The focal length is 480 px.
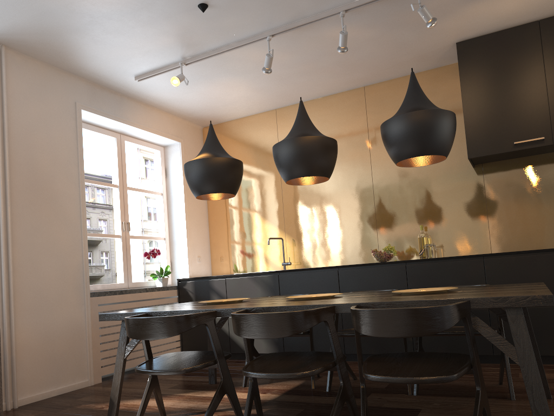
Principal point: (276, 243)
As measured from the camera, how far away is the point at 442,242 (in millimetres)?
4718

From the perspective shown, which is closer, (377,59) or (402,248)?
(377,59)

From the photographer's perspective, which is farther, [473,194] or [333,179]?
[333,179]

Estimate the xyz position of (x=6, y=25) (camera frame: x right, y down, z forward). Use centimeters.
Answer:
(-197, -159, 348)

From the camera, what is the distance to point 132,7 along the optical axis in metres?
3.38

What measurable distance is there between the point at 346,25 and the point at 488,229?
2.27 meters

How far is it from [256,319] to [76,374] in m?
2.62

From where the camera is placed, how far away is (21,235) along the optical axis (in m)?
3.76

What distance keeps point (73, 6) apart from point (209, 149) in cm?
138

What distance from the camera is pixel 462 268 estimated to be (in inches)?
156

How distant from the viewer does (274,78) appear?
4.76m

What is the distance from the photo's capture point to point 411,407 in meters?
2.84

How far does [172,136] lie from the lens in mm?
5532

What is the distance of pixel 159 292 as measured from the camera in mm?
5081

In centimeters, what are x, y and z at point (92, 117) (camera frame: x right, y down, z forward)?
(-178, -122, 463)

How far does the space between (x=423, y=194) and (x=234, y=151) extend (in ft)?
7.70

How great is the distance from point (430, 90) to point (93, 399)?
4173mm

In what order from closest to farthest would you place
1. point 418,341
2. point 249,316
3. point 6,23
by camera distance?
point 249,316
point 418,341
point 6,23

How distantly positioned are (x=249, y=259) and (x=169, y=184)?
1.31 meters

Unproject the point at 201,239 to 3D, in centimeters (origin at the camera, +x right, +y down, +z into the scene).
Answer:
(-92, -5, 586)

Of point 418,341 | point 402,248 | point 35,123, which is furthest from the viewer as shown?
point 402,248

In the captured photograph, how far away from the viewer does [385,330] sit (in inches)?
74.9

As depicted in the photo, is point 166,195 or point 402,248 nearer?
point 402,248
